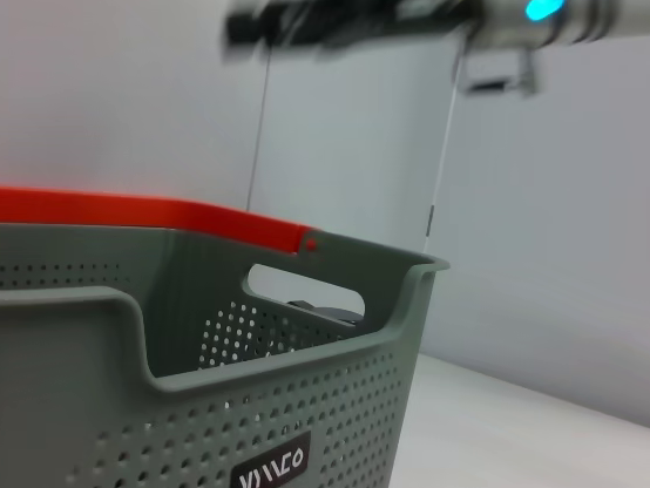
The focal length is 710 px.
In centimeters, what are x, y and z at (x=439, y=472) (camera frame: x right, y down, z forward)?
(9.8, 19.6, 61.9)

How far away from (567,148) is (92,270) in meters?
0.62

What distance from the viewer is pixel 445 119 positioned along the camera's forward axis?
0.97 metres

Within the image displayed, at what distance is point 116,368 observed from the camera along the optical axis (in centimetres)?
23.9

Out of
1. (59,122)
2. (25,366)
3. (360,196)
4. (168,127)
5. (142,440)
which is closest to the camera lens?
(25,366)

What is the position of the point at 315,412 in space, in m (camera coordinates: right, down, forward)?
(-0.005, 0.082, 0.347)

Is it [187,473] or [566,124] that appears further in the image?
[566,124]

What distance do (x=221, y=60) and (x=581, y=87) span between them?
497 millimetres

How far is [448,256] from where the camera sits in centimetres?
98.5

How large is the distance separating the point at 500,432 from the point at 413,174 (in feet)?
1.14

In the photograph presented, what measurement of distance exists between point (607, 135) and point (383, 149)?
27.4 centimetres

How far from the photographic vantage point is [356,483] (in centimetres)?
40.8

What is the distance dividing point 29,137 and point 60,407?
307 mm

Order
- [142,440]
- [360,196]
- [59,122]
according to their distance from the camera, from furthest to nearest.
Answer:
[360,196], [59,122], [142,440]

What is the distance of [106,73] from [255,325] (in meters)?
0.22

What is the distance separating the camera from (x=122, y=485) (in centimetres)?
25.7

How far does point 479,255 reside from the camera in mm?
964

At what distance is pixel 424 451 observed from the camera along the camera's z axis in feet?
2.16

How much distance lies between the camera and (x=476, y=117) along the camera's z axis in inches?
37.85

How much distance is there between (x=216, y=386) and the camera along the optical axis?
27.9cm

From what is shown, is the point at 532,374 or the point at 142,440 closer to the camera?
the point at 142,440

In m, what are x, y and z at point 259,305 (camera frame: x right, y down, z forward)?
(-0.051, 0.049, 0.561)

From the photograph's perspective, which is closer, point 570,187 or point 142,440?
point 142,440
